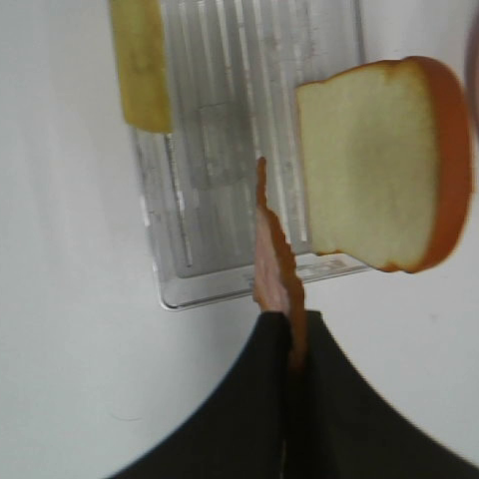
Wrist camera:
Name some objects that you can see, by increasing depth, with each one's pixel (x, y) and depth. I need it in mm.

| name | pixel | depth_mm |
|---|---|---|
| bread slice | [386, 145] | 225 |
| yellow block | [138, 29] | 280 |
| clear plastic tray | [236, 68] | 313 |

